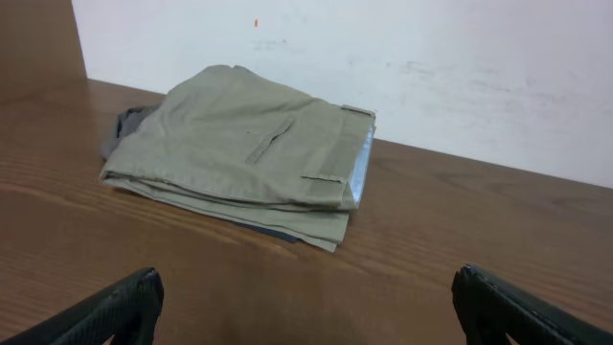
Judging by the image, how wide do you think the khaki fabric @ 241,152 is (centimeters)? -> Around 26.3 centimeters.
